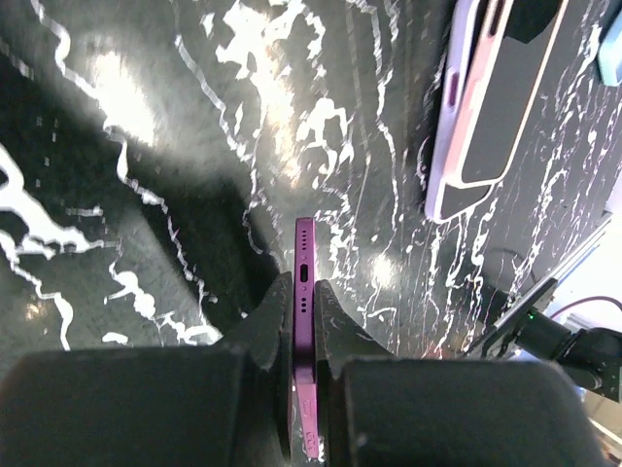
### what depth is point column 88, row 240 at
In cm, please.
About 14 cm.

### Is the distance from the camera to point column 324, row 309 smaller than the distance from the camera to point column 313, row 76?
Yes.

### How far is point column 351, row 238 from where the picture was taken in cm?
About 25 cm.

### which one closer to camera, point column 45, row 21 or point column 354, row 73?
Point column 45, row 21.

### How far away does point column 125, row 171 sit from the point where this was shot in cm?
About 14 cm.

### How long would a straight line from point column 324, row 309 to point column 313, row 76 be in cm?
About 12 cm.

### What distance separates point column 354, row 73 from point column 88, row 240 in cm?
About 14 cm.

